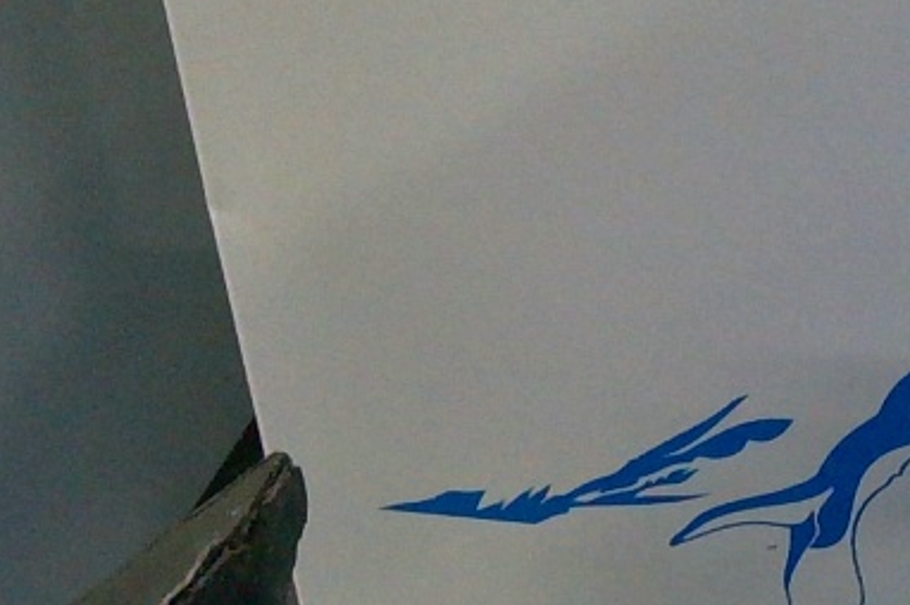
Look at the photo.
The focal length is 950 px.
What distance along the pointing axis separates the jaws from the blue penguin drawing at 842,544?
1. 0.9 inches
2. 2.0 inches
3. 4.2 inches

3

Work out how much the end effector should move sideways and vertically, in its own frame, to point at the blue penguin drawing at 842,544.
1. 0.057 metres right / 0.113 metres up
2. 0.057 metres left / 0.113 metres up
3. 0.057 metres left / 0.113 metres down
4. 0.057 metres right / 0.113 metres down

4

